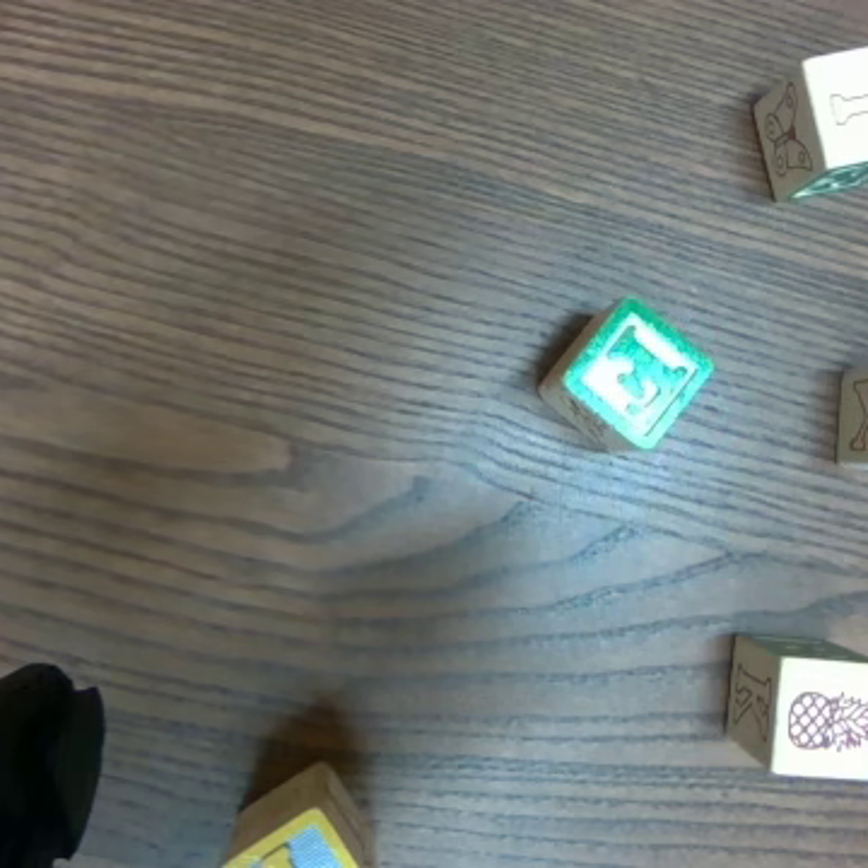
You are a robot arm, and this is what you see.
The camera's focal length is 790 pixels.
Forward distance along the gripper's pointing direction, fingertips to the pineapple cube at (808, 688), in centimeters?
Still 8 centimeters.

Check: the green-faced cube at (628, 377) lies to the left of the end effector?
no

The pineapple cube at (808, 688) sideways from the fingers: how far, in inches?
4 inches right, roughly.

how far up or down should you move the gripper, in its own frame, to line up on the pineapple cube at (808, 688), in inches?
The gripper should go 3 inches down.

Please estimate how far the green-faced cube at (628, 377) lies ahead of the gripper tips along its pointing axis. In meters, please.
Estimated 0.12 meters.

